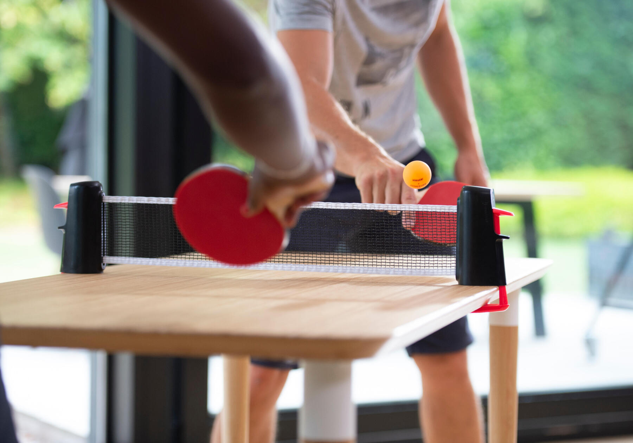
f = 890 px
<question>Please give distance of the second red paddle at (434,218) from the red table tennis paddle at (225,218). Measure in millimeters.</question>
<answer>approximately 448 mm</answer>
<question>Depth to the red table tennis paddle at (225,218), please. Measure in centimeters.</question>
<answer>approximately 115.3 cm</answer>
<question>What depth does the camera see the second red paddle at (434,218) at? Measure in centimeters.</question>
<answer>approximately 147.3 cm</answer>
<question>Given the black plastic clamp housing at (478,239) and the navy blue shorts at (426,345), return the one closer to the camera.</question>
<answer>the black plastic clamp housing</answer>
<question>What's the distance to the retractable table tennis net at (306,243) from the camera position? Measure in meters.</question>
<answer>approximately 1.577 m</answer>
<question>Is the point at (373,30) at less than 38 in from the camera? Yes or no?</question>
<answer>no</answer>
